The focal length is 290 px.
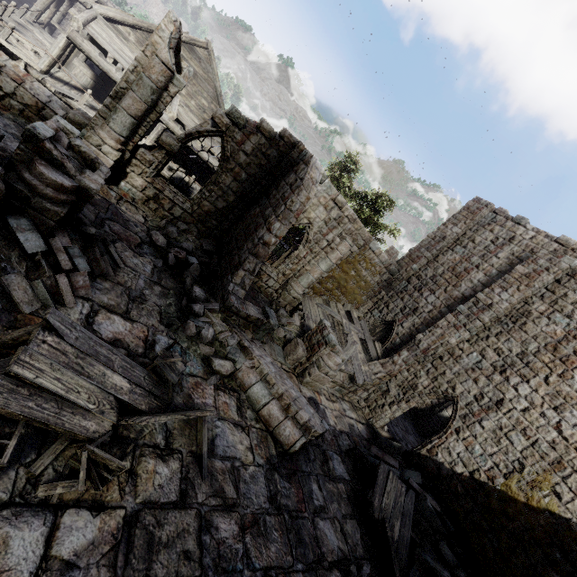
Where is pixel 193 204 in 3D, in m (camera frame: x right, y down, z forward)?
(-3.92, -3.47, 11.88)

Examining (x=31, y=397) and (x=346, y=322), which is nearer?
(x=31, y=397)

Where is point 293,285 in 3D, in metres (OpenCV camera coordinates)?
(0.26, -0.17, 15.10)

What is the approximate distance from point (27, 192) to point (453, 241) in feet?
59.1

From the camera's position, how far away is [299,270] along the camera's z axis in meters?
15.0

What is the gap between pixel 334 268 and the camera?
15641mm

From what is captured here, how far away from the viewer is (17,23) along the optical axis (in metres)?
13.9

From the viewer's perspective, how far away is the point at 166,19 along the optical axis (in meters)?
8.24

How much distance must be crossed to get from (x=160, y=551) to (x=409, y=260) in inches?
668

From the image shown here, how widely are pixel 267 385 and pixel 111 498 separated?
4.56 meters

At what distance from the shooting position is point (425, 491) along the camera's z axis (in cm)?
1095

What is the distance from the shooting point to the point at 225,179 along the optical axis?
37.8 ft

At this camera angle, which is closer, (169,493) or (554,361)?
(169,493)

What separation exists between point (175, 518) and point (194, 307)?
4889 millimetres

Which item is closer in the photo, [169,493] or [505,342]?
[169,493]

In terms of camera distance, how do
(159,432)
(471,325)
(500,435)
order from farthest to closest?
(471,325) → (500,435) → (159,432)

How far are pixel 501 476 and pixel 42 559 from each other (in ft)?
43.2

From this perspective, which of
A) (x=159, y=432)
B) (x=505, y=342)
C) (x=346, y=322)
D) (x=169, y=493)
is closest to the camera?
(x=169, y=493)

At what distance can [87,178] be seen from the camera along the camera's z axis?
5.96 meters

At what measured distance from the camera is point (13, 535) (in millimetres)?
3281

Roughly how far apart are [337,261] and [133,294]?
10245 millimetres

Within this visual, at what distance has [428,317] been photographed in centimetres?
1511

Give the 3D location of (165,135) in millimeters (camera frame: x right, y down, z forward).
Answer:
(-4292, -5330, 10062)
